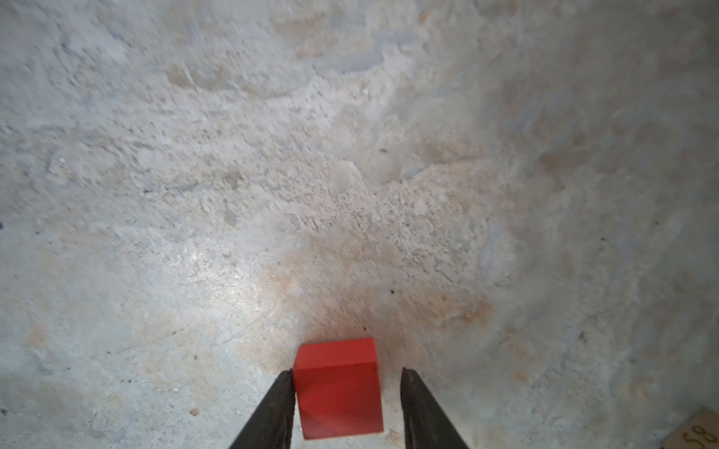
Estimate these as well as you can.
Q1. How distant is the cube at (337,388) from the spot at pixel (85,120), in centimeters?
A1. 12.4 centimeters

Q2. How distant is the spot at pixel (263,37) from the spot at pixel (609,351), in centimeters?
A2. 17.3 centimeters

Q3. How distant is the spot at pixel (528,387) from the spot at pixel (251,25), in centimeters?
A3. 16.7 centimeters

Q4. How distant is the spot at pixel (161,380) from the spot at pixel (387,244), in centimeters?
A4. 10.8 centimeters

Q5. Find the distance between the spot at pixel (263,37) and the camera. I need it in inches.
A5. 3.3 inches

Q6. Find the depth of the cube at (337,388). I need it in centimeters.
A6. 8.9 centimeters

